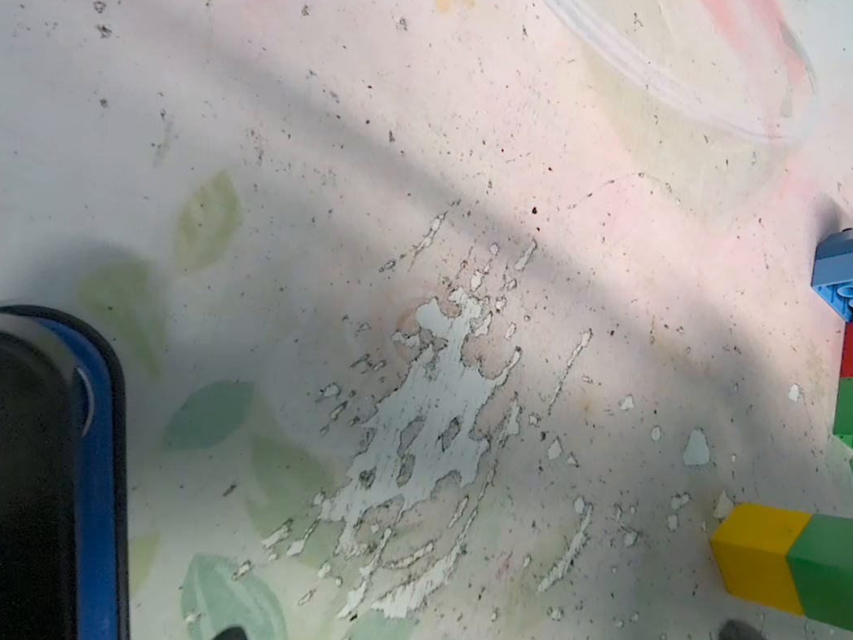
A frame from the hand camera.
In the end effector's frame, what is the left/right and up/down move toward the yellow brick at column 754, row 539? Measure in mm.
right 129 millimetres and down 116 millimetres
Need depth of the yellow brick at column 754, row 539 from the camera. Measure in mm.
260 millimetres
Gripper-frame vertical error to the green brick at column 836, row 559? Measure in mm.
down 100 millimetres
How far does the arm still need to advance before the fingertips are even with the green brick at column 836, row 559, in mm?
101 millimetres
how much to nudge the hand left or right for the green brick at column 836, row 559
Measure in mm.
right 149 millimetres
